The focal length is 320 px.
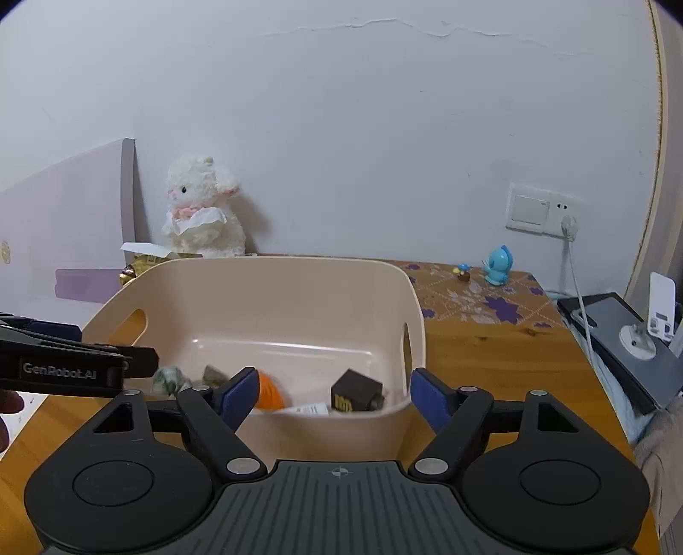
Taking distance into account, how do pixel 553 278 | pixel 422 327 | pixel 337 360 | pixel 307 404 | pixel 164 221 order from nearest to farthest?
pixel 422 327 < pixel 307 404 < pixel 337 360 < pixel 553 278 < pixel 164 221

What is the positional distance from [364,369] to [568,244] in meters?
0.528

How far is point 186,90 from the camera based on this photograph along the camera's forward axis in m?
0.482

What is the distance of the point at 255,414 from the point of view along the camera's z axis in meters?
0.163

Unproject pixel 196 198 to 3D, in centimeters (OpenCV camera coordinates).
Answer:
(-25.0, -17.6, 49.1)

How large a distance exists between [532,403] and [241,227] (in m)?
0.593

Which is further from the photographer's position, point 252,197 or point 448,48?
point 252,197

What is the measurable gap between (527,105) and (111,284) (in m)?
0.958

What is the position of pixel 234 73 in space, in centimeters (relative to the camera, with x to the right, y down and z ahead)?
(-20.1, -42.6, 46.2)

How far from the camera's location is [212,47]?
43.3 centimetres

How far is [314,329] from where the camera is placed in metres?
0.377

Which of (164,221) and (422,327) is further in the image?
(164,221)

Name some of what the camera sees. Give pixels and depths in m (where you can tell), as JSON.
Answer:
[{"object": "wall socket", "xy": [540, 209], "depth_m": 0.516}, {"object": "small blue figurine", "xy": [497, 265], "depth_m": 0.514}, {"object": "white box", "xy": [310, 409]}]

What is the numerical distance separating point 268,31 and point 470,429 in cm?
64.6

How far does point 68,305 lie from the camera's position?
67.2 centimetres

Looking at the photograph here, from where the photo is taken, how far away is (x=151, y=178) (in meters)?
0.588

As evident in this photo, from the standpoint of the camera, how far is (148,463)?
5.1cm

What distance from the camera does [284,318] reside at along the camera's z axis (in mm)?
374
